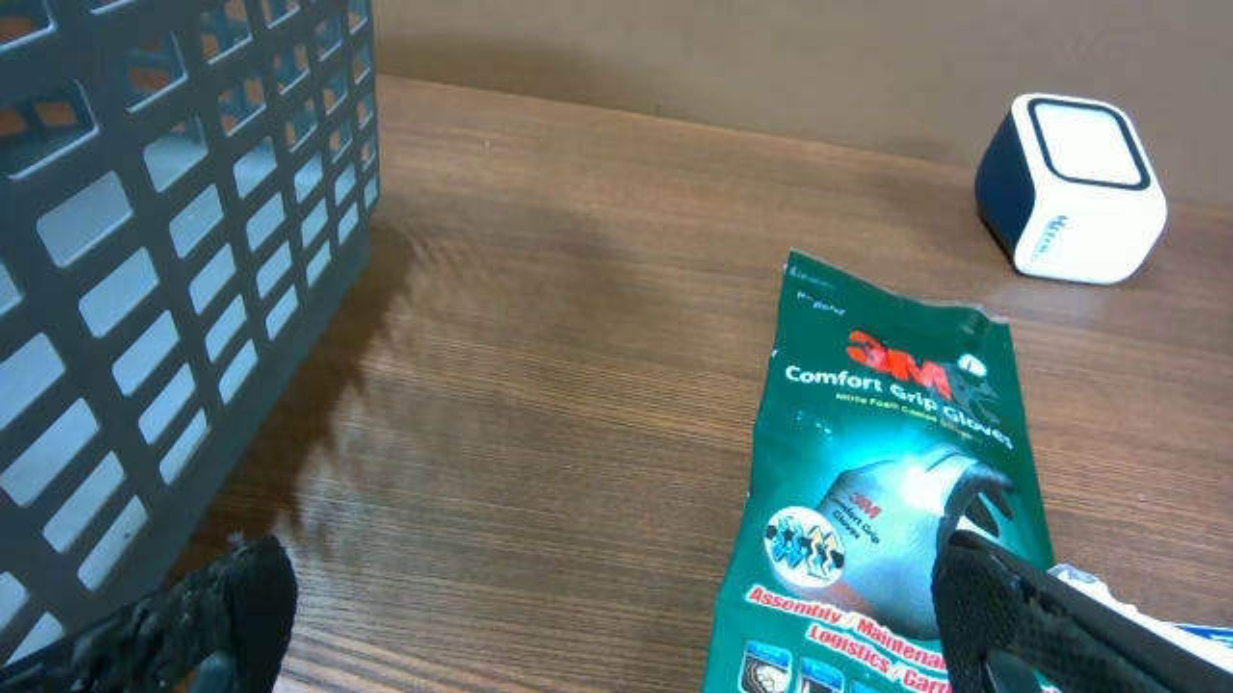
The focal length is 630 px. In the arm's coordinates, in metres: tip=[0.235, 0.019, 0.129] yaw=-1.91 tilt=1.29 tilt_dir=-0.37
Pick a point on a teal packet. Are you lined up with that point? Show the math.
Teal packet: pixel (892, 451)
Spot straight below the gripper: below the image
Error right in the image: about 0.135 m
Error up in the image: about 0.126 m
Image right, in the arm's axes = (cos(yaw), sin(yaw)) = (cos(-1.91), sin(-1.91)) = (-0.333, -0.943)
Image up, in the arm's axes = (-sin(yaw), cos(yaw)) = (0.943, -0.333)
Move = error right * image right + error up * image up = 0.135 * (-0.333, -0.943) + 0.126 * (0.943, -0.333) = (0.074, -0.169) m
New position = tip + move = (0.235, 0.019) + (0.074, -0.169) = (0.309, -0.150) m
Length of the move = sqrt(0.074^2 + (-0.169)^2) = 0.184 m
Lined up (within 0.02 m)? 0.184 >= 0.02, so no
